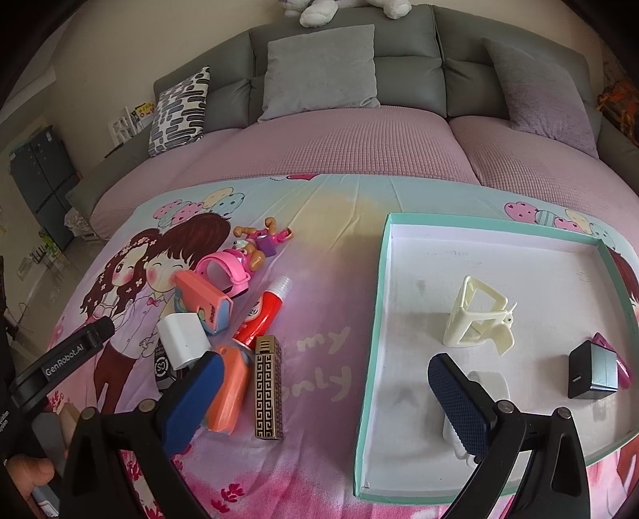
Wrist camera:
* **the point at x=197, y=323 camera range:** 195 mm
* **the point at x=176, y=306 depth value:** 220 mm
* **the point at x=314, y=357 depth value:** 184 mm
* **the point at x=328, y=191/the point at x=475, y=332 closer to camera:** the point at x=475, y=332
